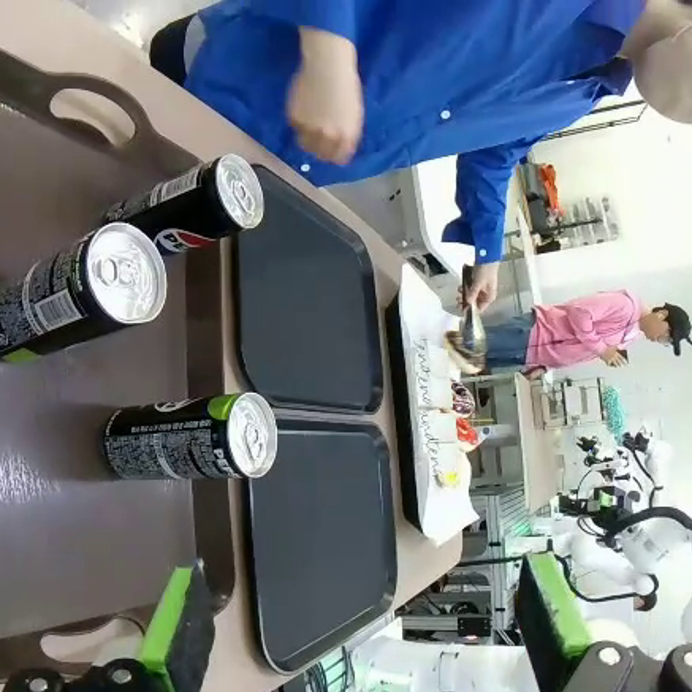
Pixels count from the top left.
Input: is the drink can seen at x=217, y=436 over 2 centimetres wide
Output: yes
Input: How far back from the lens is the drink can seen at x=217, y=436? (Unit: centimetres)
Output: 32.4 centimetres
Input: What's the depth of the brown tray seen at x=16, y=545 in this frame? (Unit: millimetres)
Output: 298 millimetres
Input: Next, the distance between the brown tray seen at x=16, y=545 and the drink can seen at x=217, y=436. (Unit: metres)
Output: 0.144 metres
